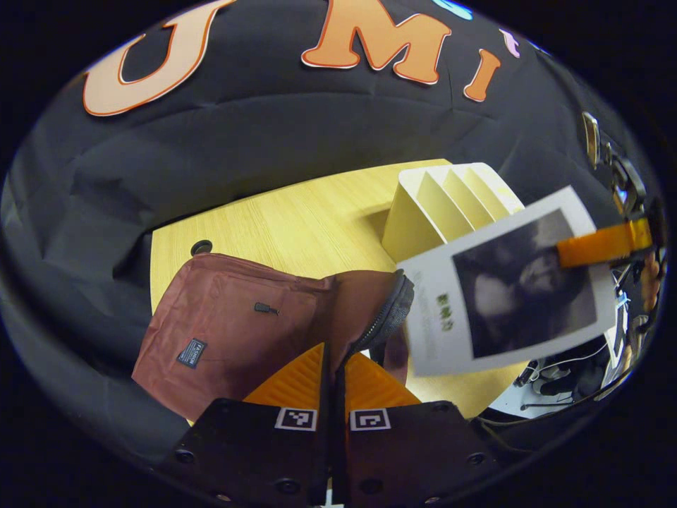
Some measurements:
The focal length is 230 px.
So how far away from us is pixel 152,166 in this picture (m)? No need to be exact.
0.32
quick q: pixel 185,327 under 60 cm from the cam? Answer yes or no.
yes
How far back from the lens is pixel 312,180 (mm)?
663
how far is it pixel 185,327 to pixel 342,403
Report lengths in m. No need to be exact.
0.30
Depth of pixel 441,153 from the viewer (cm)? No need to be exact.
80
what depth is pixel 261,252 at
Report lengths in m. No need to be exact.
0.48
